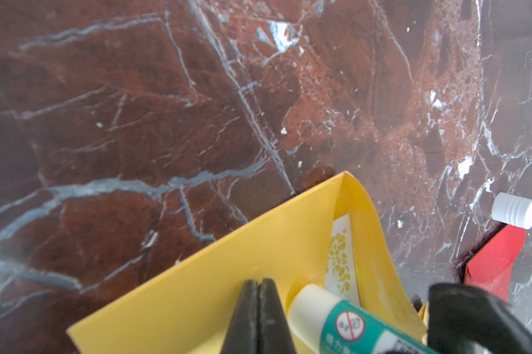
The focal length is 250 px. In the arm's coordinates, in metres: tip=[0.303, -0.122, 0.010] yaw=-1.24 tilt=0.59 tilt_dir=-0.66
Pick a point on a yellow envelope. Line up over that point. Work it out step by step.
Yellow envelope: at (213, 277)
Where the gripper would land: (252, 284)
Offset right in the image ≈ -0.016 m
Offset up in the image ≈ 0.010 m
Image right, in the arm's axes = (cos(yaw), sin(yaw)) = (cos(-1.24), sin(-1.24)) = (0.325, -0.946)
Image up, in the arm's axes = (-sin(yaw), cos(yaw)) = (0.946, 0.325)
Move = offset right · image right + offset up · image up = -0.016 · (0.325, -0.946) + 0.010 · (0.946, 0.325) = (0.004, 0.018) m
Goal = tip + move = (0.303, -0.122) + (0.004, 0.018) = (0.307, -0.104) m
Distance to move = √(0.004² + 0.018²) = 0.018 m
Lined up before the move (within 0.02 m)? 0.018 < 0.02, so yes
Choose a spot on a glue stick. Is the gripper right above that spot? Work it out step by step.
Glue stick: at (345, 326)
Where the gripper would land: (252, 284)
Offset right in the image ≈ 0.021 m
Offset up in the image ≈ -0.004 m
Image right, in the arm's axes = (cos(yaw), sin(yaw)) = (cos(-1.24), sin(-1.24)) = (0.325, -0.946)
Image up, in the arm's axes = (-sin(yaw), cos(yaw)) = (0.946, 0.325)
Move = offset right · image right + offset up · image up = 0.021 · (0.325, -0.946) + (-0.004) · (0.946, 0.325) = (0.003, -0.021) m
Goal = tip + move = (0.303, -0.122) + (0.003, -0.021) = (0.306, -0.143) m
Distance to move = √(0.003² + (-0.021)²) = 0.021 m
Lined up (within 0.02 m)? 0.021 ≥ 0.02, so no
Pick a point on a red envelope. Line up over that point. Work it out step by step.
Red envelope: at (490, 261)
Where the gripper would land: (252, 284)
Offset right in the image ≈ 0.230 m
Offset up in the image ≈ -0.057 m (as if seen from straight overhead; perspective puts the point's pixel above the landing spot)
Image right, in the arm's axes = (cos(yaw), sin(yaw)) = (cos(-1.24), sin(-1.24)) = (0.325, -0.946)
Image up, in the arm's axes = (-sin(yaw), cos(yaw)) = (0.946, 0.325)
Move = offset right · image right + offset up · image up = 0.230 · (0.325, -0.946) + (-0.057) · (0.946, 0.325) = (0.021, -0.236) m
Goal = tip + move = (0.303, -0.122) + (0.021, -0.236) = (0.324, -0.358) m
Distance to move = √(0.021² + (-0.236)²) = 0.237 m
Lined up before the move (within 0.02 m)? 0.237 ≥ 0.02, so no
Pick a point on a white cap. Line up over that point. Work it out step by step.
White cap: at (514, 210)
Where the gripper would land: (252, 284)
Offset right in the image ≈ 0.237 m
Offset up in the image ≈ -0.012 m (as if seen from straight overhead; perspective puts the point's pixel above the landing spot)
Image right, in the arm's axes = (cos(yaw), sin(yaw)) = (cos(-1.24), sin(-1.24)) = (0.325, -0.946)
Image up, in the arm's axes = (-sin(yaw), cos(yaw)) = (0.946, 0.325)
Move = offset right · image right + offset up · image up = 0.237 · (0.325, -0.946) + (-0.012) · (0.946, 0.325) = (0.066, -0.228) m
Goal = tip + move = (0.303, -0.122) + (0.066, -0.228) = (0.369, -0.350) m
Distance to move = √(0.066² + (-0.228)²) = 0.237 m
Lined up before the move (within 0.02 m)? 0.237 ≥ 0.02, so no
